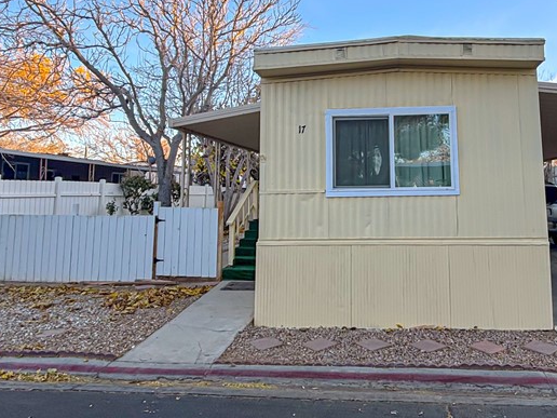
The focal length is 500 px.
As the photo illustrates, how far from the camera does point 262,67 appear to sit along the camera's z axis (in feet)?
20.9

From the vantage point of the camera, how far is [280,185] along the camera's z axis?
6.58 meters

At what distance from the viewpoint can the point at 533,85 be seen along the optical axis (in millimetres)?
5725

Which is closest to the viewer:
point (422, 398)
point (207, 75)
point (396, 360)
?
point (422, 398)

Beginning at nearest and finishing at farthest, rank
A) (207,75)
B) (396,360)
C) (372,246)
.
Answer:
(396,360)
(372,246)
(207,75)

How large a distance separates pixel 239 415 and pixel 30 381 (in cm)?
241

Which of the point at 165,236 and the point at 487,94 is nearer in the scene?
the point at 487,94

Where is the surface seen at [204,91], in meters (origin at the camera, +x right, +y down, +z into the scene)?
(-1.92, -3.23, 13.77)

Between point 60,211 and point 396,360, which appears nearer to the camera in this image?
point 396,360

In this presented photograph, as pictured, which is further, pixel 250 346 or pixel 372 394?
pixel 250 346

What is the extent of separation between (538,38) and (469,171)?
6.02ft

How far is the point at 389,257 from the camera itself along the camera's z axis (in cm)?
623

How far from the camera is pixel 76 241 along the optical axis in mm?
9918

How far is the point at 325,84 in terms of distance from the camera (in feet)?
21.0

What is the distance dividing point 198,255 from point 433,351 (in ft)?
16.9

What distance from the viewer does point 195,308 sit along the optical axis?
793 centimetres

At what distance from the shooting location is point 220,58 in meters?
14.0

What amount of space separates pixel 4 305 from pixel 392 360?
6.23m

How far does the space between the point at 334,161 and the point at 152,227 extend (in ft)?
14.6

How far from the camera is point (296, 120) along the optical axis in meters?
6.52

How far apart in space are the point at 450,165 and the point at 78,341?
4.95 metres

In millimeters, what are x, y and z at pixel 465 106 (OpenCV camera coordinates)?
(2373, -1297, 5932)

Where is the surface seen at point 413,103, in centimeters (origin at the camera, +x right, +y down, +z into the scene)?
(173, -135, 607)
